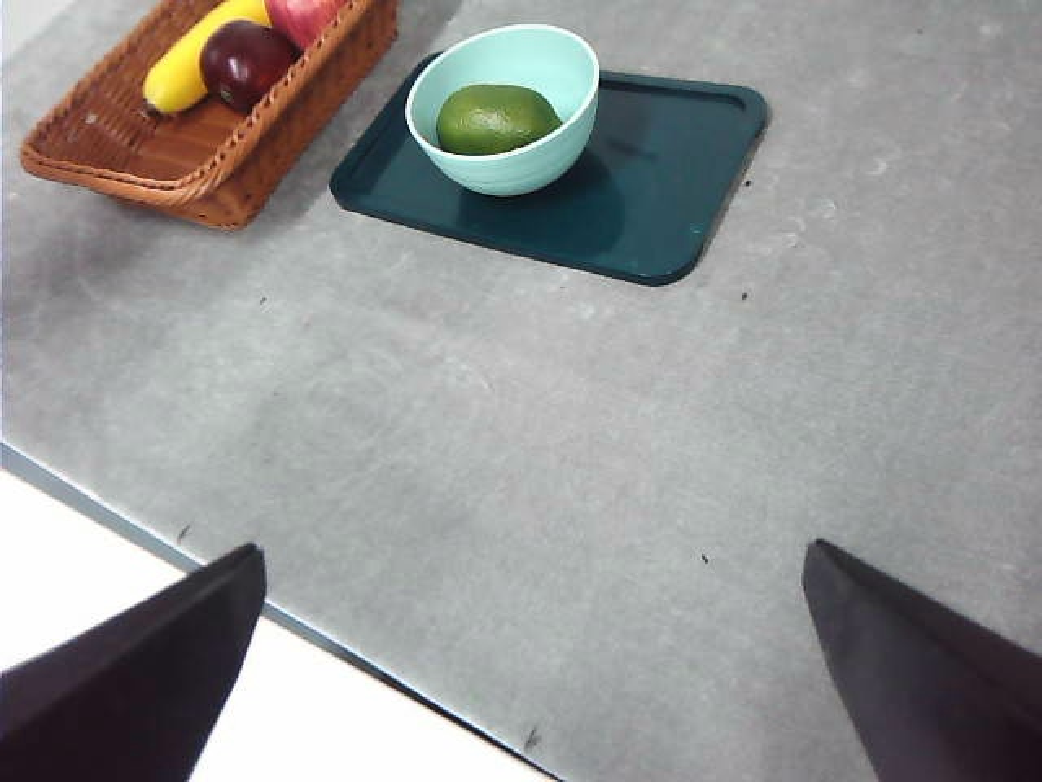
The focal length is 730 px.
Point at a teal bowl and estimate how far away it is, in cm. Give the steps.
Pixel: (538, 168)
Edge pixels: (406, 110), (595, 110)
Apparent span = 595 - 406 = 189 px
Physical span ≈ 11.7 cm
Depth = focal length × physical span / apparent span = 730 × 11.7 / 189 = 45.2 cm
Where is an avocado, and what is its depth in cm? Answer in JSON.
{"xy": [500, 119], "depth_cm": 44.2}
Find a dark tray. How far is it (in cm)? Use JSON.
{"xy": [684, 181], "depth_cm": 44.9}
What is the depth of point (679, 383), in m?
0.38
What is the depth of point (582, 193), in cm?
46.5
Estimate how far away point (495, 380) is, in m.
0.41
